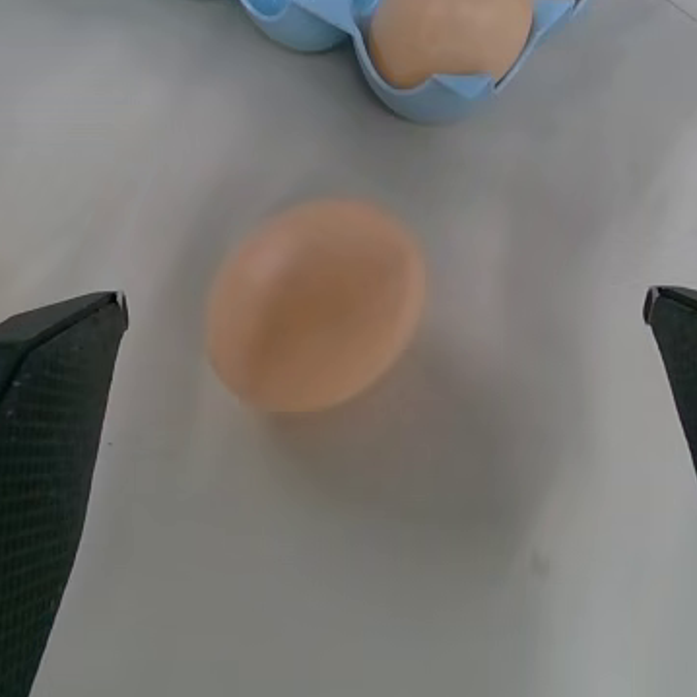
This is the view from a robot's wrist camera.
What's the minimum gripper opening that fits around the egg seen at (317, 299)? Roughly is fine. 48 mm
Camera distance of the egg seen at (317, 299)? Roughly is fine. 145 mm
